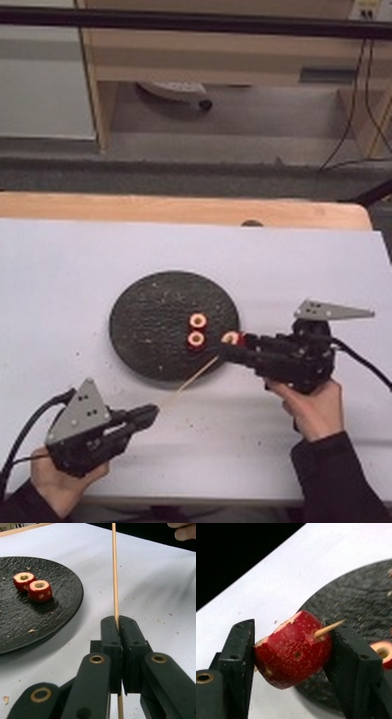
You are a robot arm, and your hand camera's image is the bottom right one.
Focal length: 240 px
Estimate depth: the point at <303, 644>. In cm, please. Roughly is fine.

8 cm.

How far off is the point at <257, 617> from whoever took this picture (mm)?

406 mm.

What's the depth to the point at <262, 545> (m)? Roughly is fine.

1.04 m.

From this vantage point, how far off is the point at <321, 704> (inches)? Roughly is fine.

8 in.

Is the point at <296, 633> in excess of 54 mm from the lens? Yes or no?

Yes.

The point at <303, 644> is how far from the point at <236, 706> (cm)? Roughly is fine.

3 cm.

